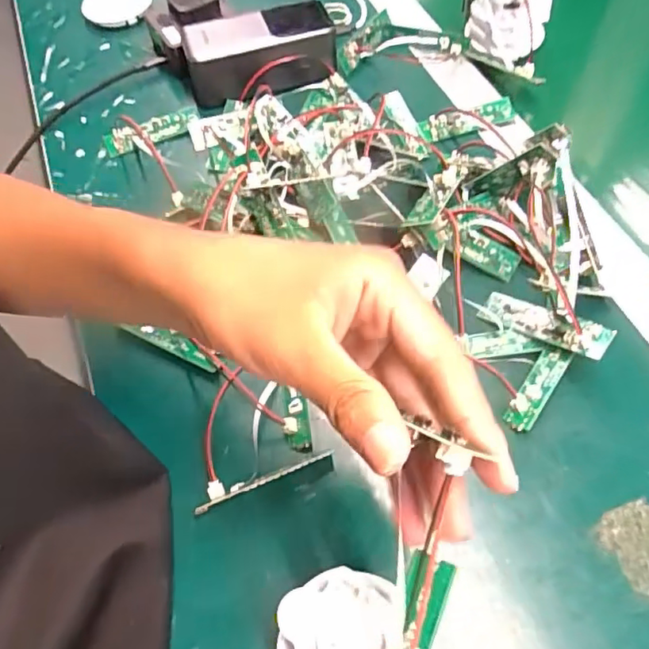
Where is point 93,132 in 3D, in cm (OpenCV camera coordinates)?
(-20.2, -16.8, 49.7)

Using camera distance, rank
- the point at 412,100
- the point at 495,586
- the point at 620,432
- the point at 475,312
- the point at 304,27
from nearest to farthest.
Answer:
the point at 495,586 < the point at 620,432 < the point at 475,312 < the point at 304,27 < the point at 412,100

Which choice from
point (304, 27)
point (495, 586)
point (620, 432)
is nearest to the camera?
point (495, 586)

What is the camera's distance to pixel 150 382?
1.234 ft

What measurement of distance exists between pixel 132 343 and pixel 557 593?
11.54 inches

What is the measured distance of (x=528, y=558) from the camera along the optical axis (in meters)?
0.303

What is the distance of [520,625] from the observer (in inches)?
11.27

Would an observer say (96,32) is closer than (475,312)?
No

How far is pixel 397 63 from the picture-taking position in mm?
494

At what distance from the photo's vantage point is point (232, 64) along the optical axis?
0.471 meters

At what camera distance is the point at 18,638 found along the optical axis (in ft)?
0.854

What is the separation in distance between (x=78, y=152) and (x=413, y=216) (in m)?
0.297

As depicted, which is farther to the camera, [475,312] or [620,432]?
[475,312]

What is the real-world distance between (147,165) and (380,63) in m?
0.221

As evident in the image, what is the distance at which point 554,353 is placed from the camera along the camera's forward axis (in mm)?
350

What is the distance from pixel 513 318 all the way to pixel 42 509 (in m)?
0.289

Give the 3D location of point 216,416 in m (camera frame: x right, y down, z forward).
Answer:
(-0.067, 0.057, 0.352)

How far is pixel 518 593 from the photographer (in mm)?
294

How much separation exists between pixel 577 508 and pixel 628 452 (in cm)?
4.6

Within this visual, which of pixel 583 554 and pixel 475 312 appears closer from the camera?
pixel 583 554

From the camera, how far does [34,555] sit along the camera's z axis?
0.271 m

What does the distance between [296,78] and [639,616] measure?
0.452m

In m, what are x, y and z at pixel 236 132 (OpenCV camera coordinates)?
(-0.073, -0.159, 0.472)
